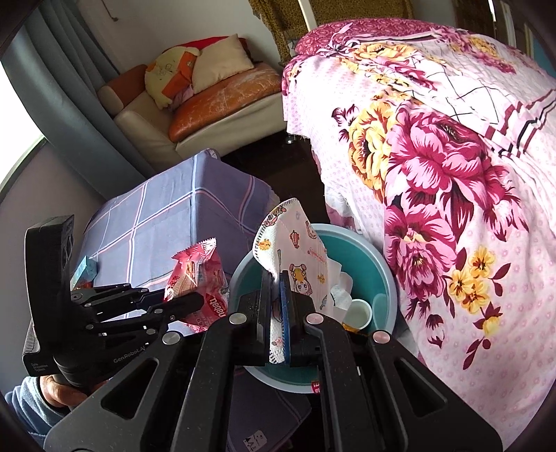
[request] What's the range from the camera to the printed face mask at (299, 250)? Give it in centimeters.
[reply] about 14.2 cm
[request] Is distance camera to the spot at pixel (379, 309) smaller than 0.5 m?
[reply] yes
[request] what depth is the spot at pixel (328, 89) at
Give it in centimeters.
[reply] about 31.4 cm
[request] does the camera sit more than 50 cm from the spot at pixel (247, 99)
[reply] yes
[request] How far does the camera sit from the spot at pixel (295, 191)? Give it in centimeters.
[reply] about 103.9 cm
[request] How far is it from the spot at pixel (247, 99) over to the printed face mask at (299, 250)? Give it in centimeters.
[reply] about 96.6 cm
